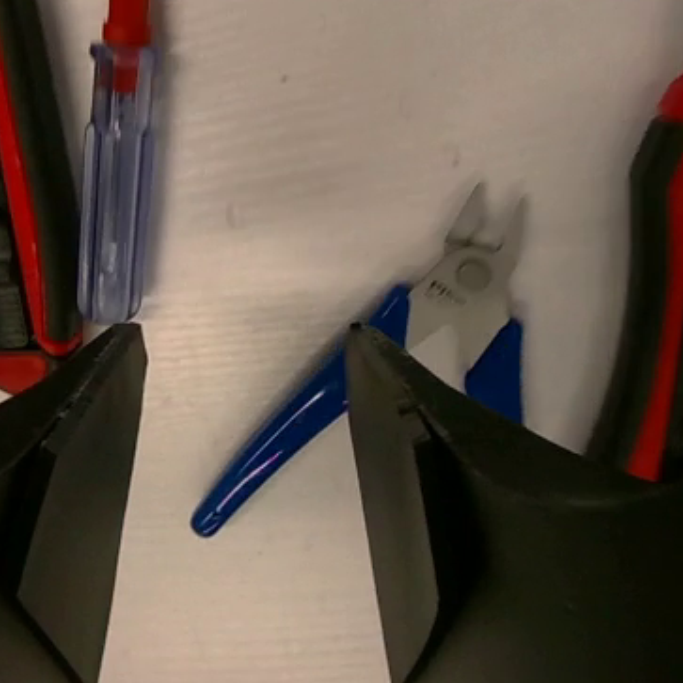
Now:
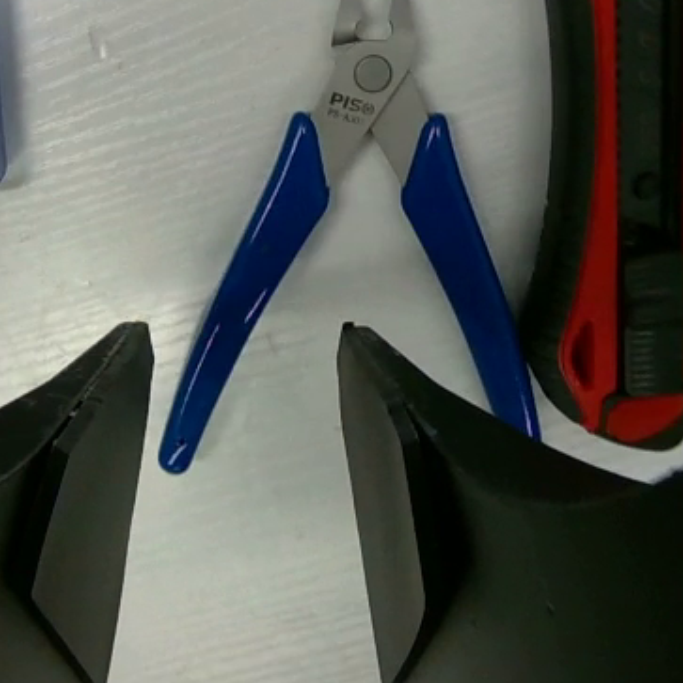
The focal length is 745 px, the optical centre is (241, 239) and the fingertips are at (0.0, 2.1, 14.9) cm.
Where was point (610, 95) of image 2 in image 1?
[674, 342]
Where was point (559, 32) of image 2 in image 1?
[637, 285]
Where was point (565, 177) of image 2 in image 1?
[620, 402]
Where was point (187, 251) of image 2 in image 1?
[275, 388]
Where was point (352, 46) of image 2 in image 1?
[461, 248]
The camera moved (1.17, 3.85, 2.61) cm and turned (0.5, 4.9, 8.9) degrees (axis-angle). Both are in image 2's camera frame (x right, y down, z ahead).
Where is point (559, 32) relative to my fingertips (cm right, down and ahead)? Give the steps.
Match in image 1: (637, 285)
Lens distortion: small
With the camera's turn undone = (637, 285) rotated by (-0.5, -4.9, -8.9) degrees = (562, 235)
Shift in y = 235 - 32 = 203 px
Pixels from centre = 235 - 239 = -4 px
Depth = (focal length · move down - pixels from centre · move ahead) / shift = (745 · 3.85 - (-4) · 2.61) / 203 = (2868.25 - (-10.44)) / 203 = 2878.69 / 203 = 14.2 cm
Right of the camera = (x - centre x) · depth / focal length = (559 - 241) · 14.2 / 745 = 6.1 cm
Down from the camera = (y - centre y) · depth / focal length = (32 - 239) · 14.2 / 745 = -3.9 cm
From the fingertips = (right, down, depth) - fingertips = (6.1, -3.9, 14.2) - (0.0, 2.1, 14.9) = (6.1, -6.0, -0.7) cm
Between the fingers? no
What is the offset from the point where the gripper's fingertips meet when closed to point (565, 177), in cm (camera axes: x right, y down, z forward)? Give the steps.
Match in image 1: (620, 402)
Lens distortion: small
With the camera's turn undone = (620, 402) rotated by (-0.5, -4.9, -8.9) degrees = (564, 349)
Shift in y = 349 - 177 = 172 px
Pixels from centre = 349 - 239 = 110 px
Depth = (focal length · move down - pixels from centre · move ahead) / shift = (745 · 3.85 - 110 · 2.61) / 172 = (2868.25 - 287.1) / 172 = 2581.15 / 172 = 15.0 cm
Right of the camera = (x - centre x) · depth / focal length = (565 - 241) · 15.0 / 745 = 6.5 cm
Down from the camera = (y - centre y) · depth / focal length = (177 - 239) · 15.0 / 745 = -1.2 cm
From the fingertips = (right, down, depth) - fingertips = (6.5, -1.2, 15.0) - (0.0, 2.1, 14.9) = (6.5, -3.3, 0.1) cm
Between the fingers? no
